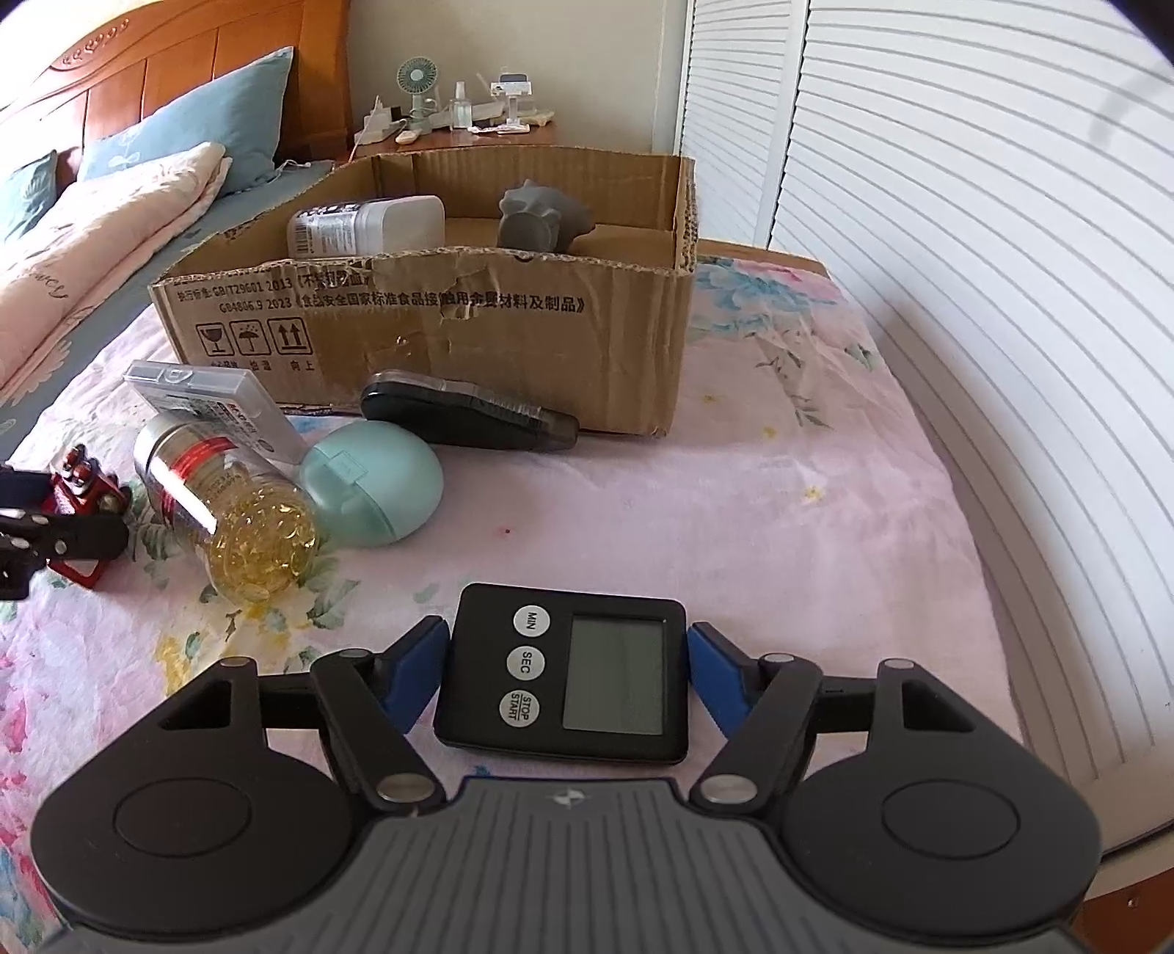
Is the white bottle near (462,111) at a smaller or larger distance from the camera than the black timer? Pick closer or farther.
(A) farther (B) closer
(A) farther

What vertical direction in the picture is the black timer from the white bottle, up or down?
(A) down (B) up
(A) down

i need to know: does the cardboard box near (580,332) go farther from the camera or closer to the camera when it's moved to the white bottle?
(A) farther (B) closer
(A) farther

